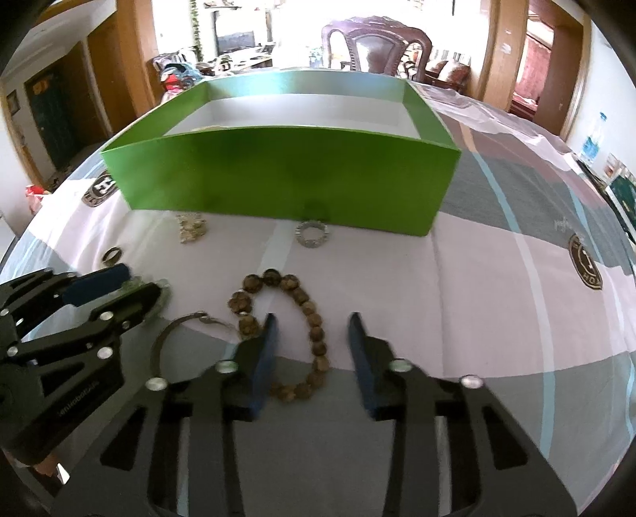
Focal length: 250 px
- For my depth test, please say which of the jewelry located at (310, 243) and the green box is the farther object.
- The jewelry
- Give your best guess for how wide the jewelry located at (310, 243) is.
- About 23 mm
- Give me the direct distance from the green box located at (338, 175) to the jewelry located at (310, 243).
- About 49 mm
